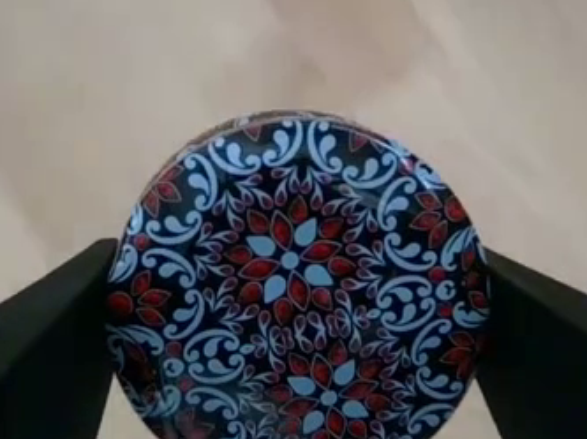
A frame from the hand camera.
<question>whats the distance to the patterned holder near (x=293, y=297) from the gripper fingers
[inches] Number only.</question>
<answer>0.7</answer>
